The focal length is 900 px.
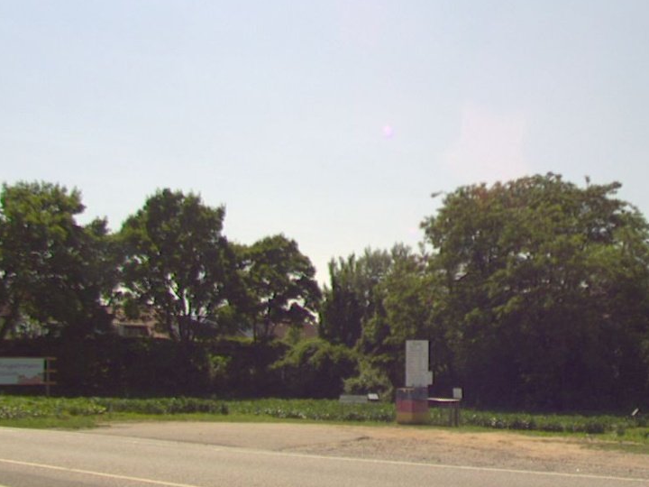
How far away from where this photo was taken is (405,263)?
71920mm

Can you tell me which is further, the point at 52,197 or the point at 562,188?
the point at 52,197

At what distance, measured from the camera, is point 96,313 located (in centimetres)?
6326

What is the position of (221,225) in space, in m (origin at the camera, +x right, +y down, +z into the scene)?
(-7.58, -1.19, 70.03)

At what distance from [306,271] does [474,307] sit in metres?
24.4

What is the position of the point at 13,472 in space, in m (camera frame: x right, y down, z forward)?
(-3.87, 2.80, 11.60)

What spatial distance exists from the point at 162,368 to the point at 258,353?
1407 centimetres

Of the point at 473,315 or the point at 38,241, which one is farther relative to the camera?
the point at 38,241

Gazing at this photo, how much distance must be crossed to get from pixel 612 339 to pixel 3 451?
4082cm

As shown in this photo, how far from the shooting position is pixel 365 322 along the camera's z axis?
71.0 meters

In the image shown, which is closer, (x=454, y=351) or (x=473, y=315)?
(x=473, y=315)

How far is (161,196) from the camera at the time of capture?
6818 centimetres

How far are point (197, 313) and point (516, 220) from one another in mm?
24871

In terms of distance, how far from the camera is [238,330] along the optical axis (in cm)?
6637

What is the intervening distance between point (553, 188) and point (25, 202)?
1342 inches

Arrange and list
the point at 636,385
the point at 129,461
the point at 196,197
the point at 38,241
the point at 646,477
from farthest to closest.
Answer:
the point at 196,197
the point at 38,241
the point at 636,385
the point at 129,461
the point at 646,477

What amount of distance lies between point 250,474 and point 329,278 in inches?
2713

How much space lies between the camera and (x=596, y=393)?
51.1 metres

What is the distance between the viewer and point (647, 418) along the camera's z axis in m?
41.2

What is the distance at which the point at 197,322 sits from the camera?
68.8 m

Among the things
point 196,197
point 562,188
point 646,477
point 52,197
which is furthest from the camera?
point 196,197

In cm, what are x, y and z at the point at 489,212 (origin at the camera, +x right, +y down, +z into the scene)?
(1009, -182, 5393)

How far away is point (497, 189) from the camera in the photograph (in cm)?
5649
